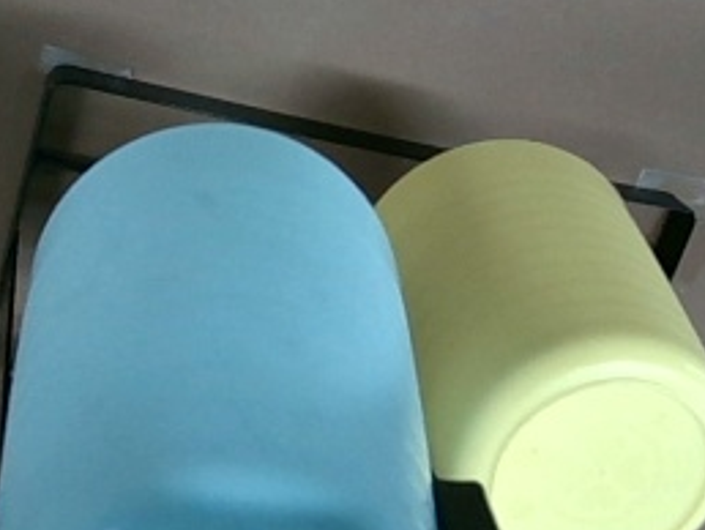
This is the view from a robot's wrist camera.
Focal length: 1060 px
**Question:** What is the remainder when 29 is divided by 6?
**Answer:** The remainder is 5.

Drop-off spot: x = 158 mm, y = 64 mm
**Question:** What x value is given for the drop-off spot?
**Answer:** 158 mm

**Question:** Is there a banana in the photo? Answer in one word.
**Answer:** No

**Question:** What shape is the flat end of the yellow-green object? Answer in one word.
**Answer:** Round

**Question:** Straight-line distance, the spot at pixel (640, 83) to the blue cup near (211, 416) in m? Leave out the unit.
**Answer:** 0.276

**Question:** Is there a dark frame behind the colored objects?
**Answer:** Yes, a dark frame can be seen behind them.

